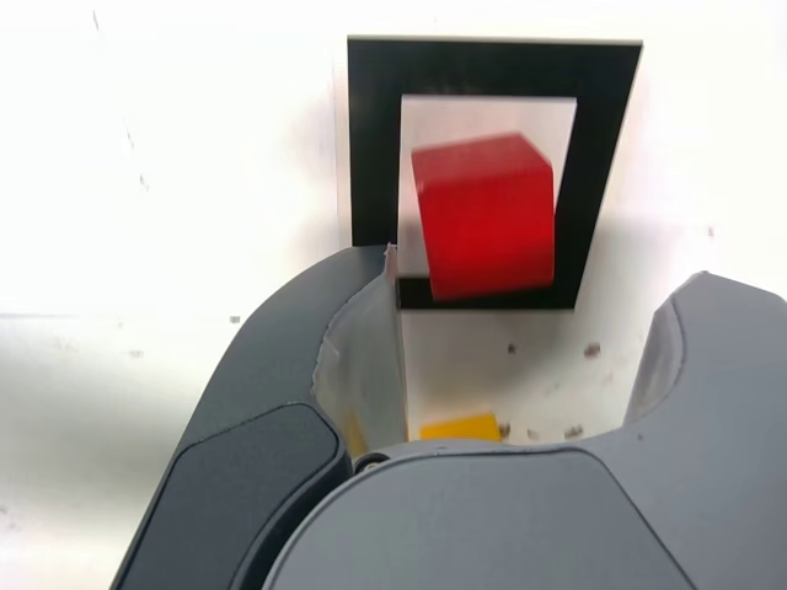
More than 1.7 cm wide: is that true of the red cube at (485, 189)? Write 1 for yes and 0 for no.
1
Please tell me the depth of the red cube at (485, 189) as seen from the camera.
14.1 cm
